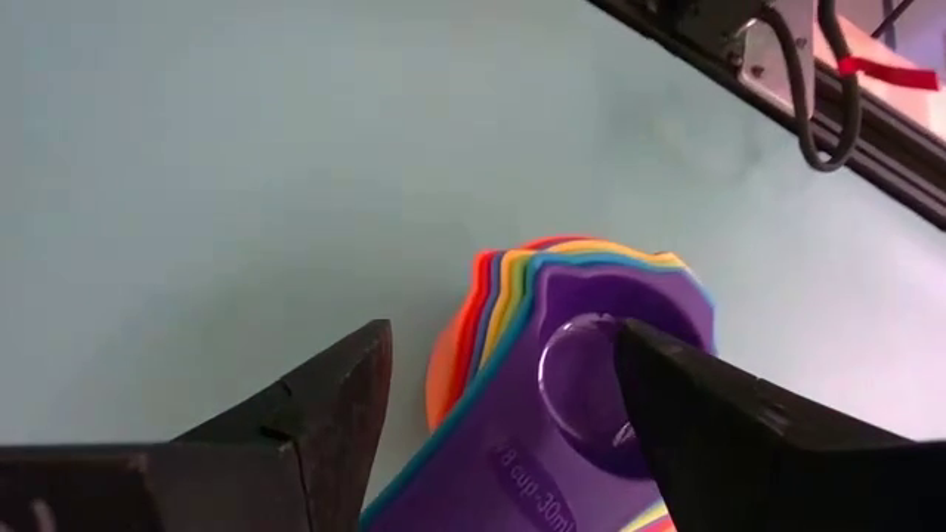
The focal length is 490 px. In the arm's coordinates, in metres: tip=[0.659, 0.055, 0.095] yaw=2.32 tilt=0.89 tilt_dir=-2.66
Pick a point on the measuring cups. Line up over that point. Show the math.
Measuring cups: at (569, 368)
Where the gripper would land: (516, 347)
Offset right in the picture ≈ 0.016 m
Offset up in the picture ≈ -0.002 m
Picture right, in the arm's axes = (cos(yaw), sin(yaw)) = (cos(2.32), sin(2.32)) = (-0.681, 0.732)
Picture up, in the arm's axes = (-sin(yaw), cos(yaw)) = (-0.732, -0.681)
Move = offset right × picture right + offset up × picture up = 0.016 × (-0.681, 0.732) + (-0.002) × (-0.732, -0.681) = (-0.009, 0.013) m
Goal = tip + move = (0.659, 0.055) + (-0.009, 0.013) = (0.650, 0.068) m
Length of the move = √((-0.009)² + 0.013²) = 0.016 m
Lined up before moving (within 0.02 m)? 0.016 < 0.02, so yes
